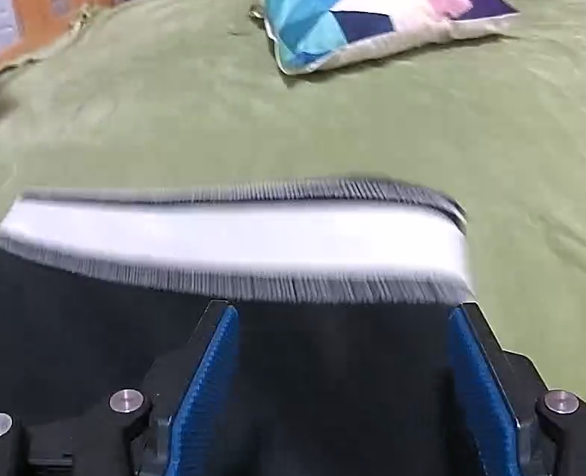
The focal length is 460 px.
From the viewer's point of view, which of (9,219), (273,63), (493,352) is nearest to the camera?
(493,352)

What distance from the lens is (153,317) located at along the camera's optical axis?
0.708 ft

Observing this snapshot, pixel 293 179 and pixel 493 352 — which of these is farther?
pixel 293 179

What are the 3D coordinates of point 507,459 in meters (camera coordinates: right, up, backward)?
(0.036, -0.039, -0.067)

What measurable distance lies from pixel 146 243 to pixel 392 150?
0.252 metres

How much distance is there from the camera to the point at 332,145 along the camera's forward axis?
1.394 feet

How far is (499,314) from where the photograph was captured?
258mm

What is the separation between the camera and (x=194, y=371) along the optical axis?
93mm

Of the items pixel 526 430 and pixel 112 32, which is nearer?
pixel 526 430

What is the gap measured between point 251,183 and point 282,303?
213 mm

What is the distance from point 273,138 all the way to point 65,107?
1.186ft

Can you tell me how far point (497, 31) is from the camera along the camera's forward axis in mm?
596

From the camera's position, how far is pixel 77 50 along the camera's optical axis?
2.663 ft

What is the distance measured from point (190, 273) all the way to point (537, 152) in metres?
0.333

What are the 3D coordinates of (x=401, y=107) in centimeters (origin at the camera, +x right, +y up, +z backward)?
(11.5, 13.8, -46.6)

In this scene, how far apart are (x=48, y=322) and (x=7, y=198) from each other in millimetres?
274

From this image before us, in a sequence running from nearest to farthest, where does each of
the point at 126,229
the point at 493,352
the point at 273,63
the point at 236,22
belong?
the point at 493,352 < the point at 126,229 < the point at 273,63 < the point at 236,22

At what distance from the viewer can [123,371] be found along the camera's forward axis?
8.04 inches

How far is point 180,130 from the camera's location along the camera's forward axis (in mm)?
486

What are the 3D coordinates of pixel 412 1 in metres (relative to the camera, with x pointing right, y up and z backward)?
(0.156, 0.316, -0.543)

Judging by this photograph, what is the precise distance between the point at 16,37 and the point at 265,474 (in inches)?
42.05

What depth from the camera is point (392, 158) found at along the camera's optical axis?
396mm

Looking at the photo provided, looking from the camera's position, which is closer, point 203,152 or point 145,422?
point 145,422
